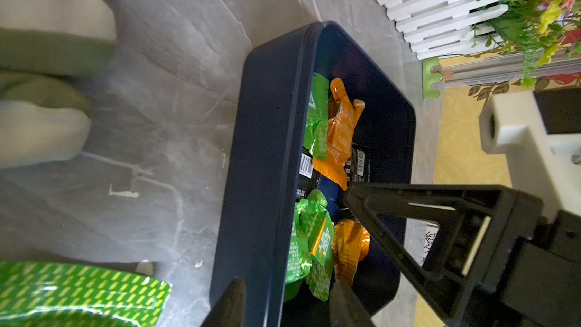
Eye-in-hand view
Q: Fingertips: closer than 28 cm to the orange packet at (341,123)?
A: Yes.
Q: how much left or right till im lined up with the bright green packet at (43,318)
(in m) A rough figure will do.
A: 0.10 m to the left, roughly.
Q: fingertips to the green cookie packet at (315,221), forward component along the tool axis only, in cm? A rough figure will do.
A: I'd say 9 cm.
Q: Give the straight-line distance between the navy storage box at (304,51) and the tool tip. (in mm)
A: 110 mm, roughly.
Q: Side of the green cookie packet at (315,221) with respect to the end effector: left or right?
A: Looks like right.
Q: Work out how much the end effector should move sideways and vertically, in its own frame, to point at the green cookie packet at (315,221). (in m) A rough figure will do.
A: Move 0.03 m to the right and 0.04 m down.
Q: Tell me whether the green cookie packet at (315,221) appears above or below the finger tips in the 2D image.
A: In the 2D image, the green cookie packet at (315,221) is above the finger tips.
